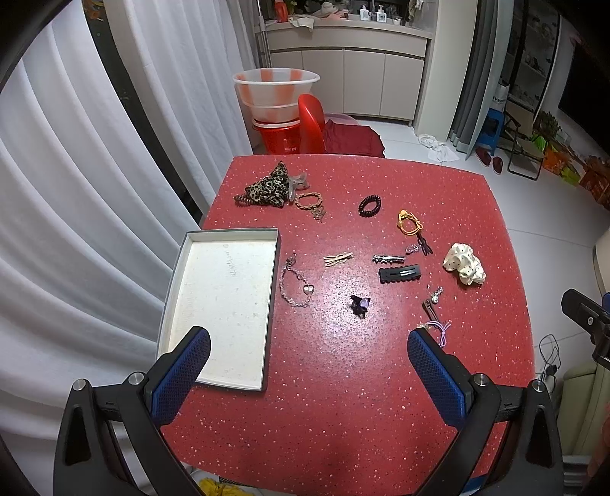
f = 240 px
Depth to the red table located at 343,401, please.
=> 321 mm, roughly.
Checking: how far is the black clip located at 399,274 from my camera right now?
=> The camera is 410 mm from the black clip located at 399,274.
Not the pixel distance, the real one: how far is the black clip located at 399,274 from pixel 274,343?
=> It's about 255 mm.
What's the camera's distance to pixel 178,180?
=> 740 mm or so.
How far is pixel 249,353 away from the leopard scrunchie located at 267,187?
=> 350 mm or so.
